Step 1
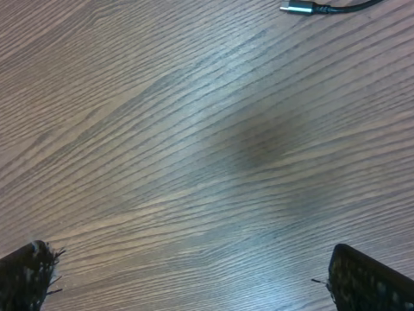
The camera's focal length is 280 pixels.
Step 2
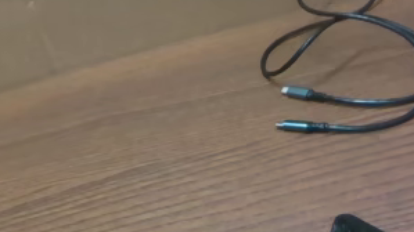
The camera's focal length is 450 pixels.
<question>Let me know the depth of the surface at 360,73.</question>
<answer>467mm</answer>
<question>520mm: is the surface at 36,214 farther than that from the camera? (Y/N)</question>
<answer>N</answer>
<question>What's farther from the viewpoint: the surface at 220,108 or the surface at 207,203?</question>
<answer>the surface at 220,108</answer>
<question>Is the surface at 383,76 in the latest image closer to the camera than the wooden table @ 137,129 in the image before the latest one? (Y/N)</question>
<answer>N</answer>
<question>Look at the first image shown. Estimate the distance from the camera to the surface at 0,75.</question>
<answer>311mm</answer>
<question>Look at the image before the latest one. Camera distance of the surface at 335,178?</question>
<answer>284mm</answer>
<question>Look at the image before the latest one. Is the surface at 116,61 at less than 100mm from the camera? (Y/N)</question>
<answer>N</answer>
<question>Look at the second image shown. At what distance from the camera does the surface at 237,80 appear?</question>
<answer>501mm</answer>
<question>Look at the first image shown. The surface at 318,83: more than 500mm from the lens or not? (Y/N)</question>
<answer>N</answer>
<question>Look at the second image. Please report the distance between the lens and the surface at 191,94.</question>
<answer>497mm</answer>
